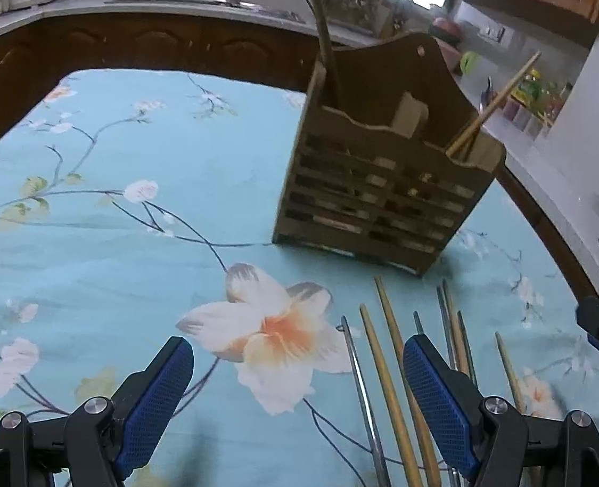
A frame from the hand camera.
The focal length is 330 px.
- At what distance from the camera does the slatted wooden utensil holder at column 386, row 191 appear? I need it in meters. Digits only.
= 0.223
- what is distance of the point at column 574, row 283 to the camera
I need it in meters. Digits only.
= 0.366
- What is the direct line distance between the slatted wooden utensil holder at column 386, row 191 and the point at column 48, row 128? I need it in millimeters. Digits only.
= 377
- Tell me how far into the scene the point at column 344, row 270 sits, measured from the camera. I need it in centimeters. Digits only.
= 25.9
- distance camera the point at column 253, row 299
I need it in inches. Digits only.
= 8.5
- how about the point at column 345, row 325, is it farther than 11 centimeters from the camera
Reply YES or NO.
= YES
